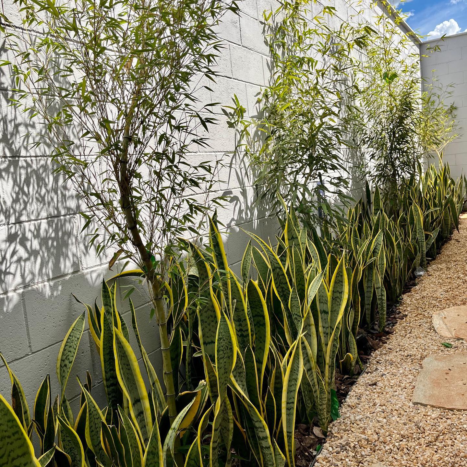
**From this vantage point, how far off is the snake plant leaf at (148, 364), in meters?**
2.029 m.

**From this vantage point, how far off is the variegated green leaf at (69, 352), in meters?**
2.032 m.

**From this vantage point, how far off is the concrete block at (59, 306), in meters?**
2.104 m.

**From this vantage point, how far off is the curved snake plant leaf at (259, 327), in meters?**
2.111 m.

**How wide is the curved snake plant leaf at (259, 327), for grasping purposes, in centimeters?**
5.1 cm.

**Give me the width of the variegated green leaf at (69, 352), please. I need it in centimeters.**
5.1 cm.

